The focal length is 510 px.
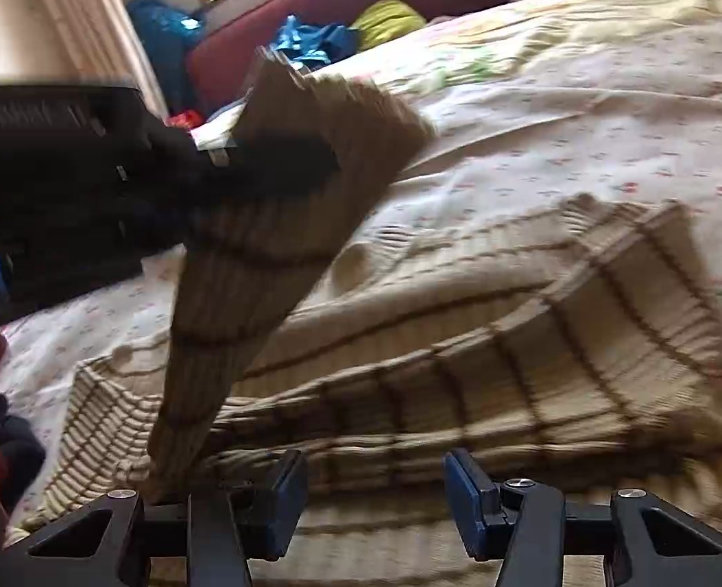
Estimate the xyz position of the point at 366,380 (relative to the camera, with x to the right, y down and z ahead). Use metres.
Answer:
(0.002, 0.038, 0.223)

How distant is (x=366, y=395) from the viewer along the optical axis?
22.1 centimetres

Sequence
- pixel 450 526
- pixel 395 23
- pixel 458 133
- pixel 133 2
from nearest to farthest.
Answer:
1. pixel 450 526
2. pixel 458 133
3. pixel 395 23
4. pixel 133 2

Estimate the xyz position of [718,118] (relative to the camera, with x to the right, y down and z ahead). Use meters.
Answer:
(0.273, -0.143, 0.309)

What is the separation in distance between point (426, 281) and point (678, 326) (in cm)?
12.8

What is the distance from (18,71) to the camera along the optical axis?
73.77 inches

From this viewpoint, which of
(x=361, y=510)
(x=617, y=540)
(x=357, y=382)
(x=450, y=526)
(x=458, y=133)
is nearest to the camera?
(x=617, y=540)

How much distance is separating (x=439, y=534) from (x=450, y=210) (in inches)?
9.67

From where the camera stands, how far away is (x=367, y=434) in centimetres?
21.1

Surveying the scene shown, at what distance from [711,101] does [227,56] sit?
2.183 m

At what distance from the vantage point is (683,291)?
179 millimetres

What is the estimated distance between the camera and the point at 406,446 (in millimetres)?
186

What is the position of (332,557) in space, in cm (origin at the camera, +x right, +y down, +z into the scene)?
(-1.1, 9.9, 17.5)

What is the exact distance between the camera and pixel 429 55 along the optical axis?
73.3 cm

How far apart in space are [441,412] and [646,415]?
0.084 meters

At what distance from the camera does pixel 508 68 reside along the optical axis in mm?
565

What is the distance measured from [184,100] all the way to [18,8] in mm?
1096

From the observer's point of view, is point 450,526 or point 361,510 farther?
point 361,510

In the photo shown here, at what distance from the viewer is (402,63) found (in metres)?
0.780

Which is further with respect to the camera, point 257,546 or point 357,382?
point 357,382

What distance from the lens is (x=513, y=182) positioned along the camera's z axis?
351 mm

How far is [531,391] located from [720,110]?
0.313 meters

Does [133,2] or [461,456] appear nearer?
[461,456]
